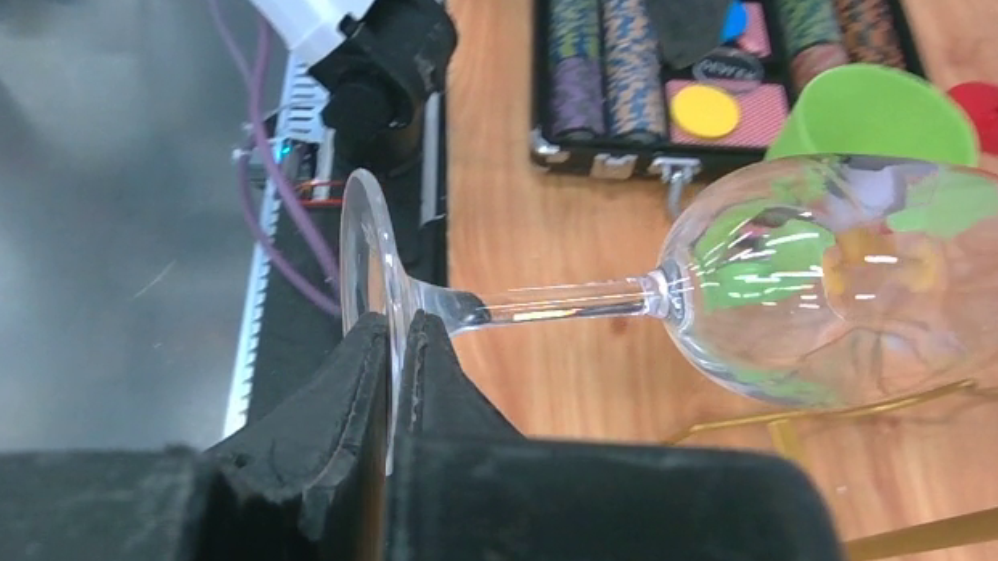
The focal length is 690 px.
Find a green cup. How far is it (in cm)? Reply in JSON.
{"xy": [871, 110], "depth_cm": 36.6}
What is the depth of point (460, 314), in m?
0.16
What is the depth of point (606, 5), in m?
0.56
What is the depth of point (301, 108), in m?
0.56
